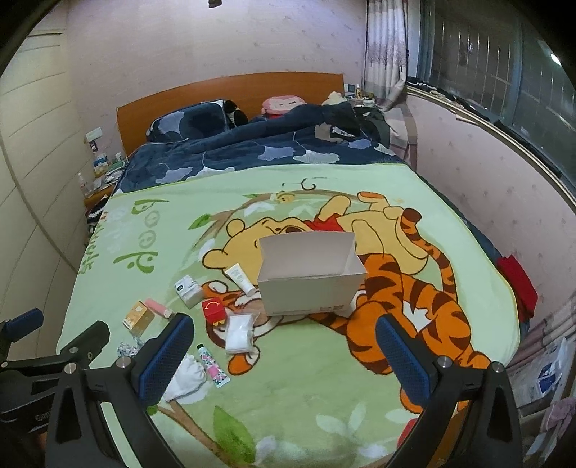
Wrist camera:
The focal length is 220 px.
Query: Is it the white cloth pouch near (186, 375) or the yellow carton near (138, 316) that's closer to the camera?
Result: The white cloth pouch, it seems.
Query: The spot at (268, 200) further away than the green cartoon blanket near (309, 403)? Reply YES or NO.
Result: YES.
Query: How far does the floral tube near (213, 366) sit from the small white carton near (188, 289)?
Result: Roughly 21.2 cm in a straight line.
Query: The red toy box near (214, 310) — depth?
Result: Roughly 49.2 cm from the viewpoint.
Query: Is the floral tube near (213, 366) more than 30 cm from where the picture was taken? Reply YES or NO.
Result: YES.
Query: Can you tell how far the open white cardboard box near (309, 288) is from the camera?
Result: Estimated at 40.9 cm.
